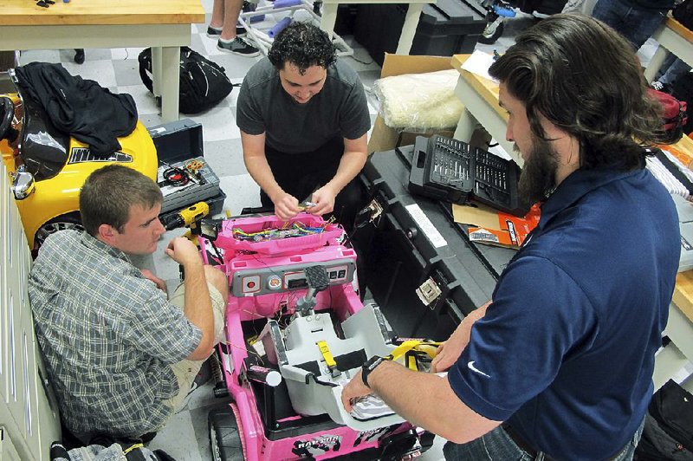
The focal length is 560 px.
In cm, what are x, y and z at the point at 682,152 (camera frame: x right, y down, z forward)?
(139, -32, 231)

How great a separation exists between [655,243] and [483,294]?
101 cm

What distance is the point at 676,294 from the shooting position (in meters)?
1.73

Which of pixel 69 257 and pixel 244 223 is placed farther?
pixel 244 223

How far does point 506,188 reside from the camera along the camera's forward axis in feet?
7.42

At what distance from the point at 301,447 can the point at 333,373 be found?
257 mm

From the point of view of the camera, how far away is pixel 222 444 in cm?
172

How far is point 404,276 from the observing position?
7.21 ft

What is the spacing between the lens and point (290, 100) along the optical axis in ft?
6.95

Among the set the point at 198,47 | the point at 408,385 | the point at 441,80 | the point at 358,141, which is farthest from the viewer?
the point at 198,47

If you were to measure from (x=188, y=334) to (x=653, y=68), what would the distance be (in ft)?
12.4

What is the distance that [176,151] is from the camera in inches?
109

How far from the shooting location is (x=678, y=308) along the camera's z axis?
174 centimetres

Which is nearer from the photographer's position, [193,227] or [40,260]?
[40,260]

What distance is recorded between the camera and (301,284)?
192 cm

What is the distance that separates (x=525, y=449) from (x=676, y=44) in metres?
3.38

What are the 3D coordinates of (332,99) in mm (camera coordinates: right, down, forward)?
(-55, -504, 2145)

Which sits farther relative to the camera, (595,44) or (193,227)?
(193,227)

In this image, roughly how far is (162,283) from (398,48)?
2361mm

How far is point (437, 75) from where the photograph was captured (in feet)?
9.78

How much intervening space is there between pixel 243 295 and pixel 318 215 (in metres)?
0.40

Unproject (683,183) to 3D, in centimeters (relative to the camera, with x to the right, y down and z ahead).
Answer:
(122, -17, 202)

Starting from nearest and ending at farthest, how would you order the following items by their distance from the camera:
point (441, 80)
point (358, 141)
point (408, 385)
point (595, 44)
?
point (595, 44), point (408, 385), point (358, 141), point (441, 80)
